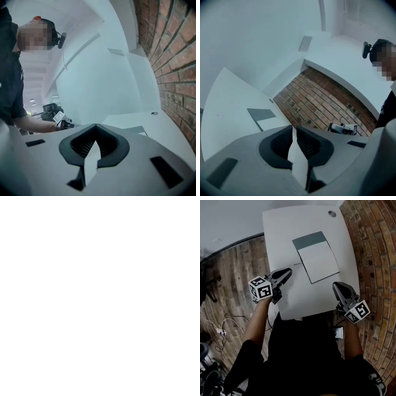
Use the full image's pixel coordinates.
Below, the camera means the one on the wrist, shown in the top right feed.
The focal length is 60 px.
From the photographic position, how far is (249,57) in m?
0.33

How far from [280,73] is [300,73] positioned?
0.29 m

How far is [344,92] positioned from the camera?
1.829ft

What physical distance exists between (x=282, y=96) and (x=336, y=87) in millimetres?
634

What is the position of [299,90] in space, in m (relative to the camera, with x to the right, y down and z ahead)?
(0.012, -0.093, 0.676)

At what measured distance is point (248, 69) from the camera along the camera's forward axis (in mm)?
367

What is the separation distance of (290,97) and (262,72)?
403 mm

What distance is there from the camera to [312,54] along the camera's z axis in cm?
66.6

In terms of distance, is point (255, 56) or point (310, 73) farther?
point (310, 73)

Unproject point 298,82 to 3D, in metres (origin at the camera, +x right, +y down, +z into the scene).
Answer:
(0.008, -0.203, 0.723)

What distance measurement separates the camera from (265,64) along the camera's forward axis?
0.46 metres

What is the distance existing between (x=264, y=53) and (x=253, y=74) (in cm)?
21.8

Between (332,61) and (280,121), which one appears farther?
(332,61)

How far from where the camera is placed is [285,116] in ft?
1.87

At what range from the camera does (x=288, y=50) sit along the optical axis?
511mm

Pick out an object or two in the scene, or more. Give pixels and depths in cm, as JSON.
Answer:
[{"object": "notebook", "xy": [261, 114], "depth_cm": 27.4}]

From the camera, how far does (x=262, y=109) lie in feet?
1.04
